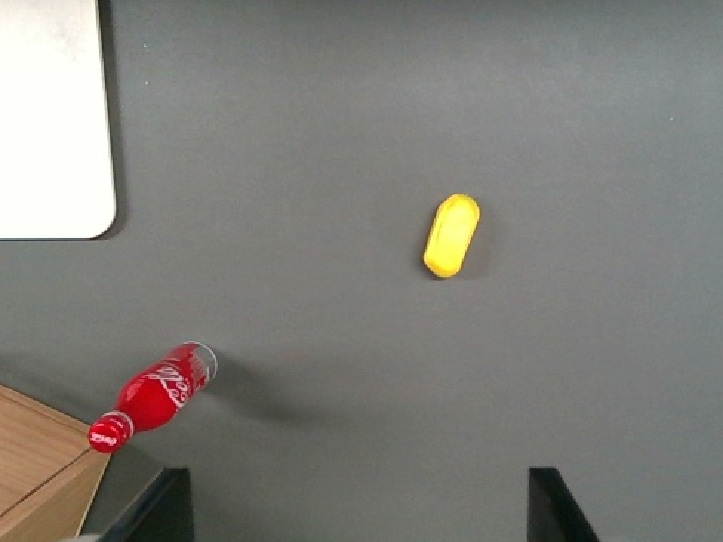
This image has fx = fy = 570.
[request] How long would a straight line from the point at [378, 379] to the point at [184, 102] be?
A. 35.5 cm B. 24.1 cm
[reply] A. 35.5 cm
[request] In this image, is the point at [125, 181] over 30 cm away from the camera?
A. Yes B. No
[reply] A. Yes
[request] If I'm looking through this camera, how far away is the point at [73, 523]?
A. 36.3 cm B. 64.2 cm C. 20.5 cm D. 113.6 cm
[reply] B. 64.2 cm
